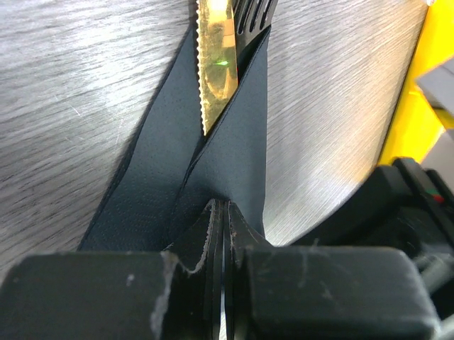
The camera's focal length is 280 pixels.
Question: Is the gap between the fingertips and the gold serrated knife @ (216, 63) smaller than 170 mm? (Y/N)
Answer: Y.

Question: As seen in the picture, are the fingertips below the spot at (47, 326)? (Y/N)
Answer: N.

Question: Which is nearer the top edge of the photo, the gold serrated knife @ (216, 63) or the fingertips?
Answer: The gold serrated knife @ (216, 63).

